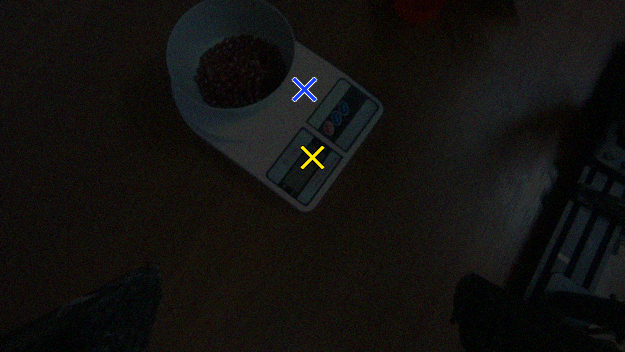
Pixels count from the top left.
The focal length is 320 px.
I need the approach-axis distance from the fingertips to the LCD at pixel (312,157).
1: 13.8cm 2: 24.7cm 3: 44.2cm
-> 2
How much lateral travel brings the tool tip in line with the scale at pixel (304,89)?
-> 1.0cm left
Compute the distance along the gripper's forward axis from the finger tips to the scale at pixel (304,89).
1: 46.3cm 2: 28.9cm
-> 2
